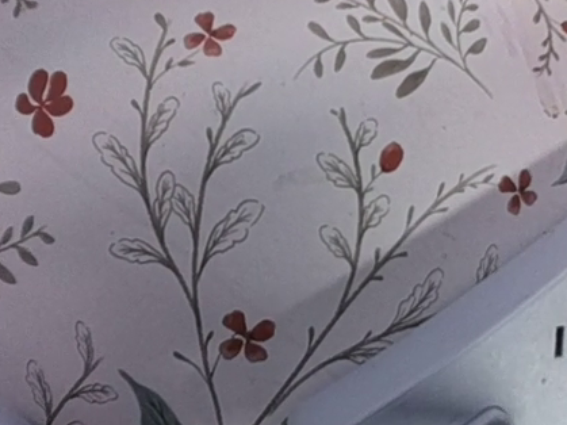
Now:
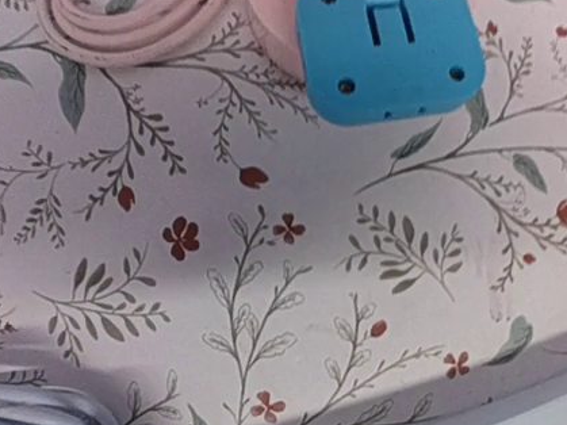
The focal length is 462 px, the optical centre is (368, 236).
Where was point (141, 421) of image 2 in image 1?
[62, 421]
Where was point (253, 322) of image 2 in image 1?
[185, 199]
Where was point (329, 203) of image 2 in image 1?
out of view
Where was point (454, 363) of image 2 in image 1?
[514, 190]
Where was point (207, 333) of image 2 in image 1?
[116, 241]
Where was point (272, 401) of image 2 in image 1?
[251, 325]
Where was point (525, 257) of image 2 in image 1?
[564, 26]
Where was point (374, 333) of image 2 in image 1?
[386, 166]
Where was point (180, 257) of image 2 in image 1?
[48, 131]
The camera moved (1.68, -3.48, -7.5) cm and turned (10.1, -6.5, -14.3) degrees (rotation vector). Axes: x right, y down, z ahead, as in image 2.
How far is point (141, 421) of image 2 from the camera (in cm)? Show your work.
Same point in image 1: (62, 421)
Lens distortion: too large to triangulate
Depth by eye ≈ 17.4 cm
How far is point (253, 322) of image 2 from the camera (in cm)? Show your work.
Same point in image 1: (185, 199)
Lens distortion: too large to triangulate
Depth by eye ≈ 18.4 cm
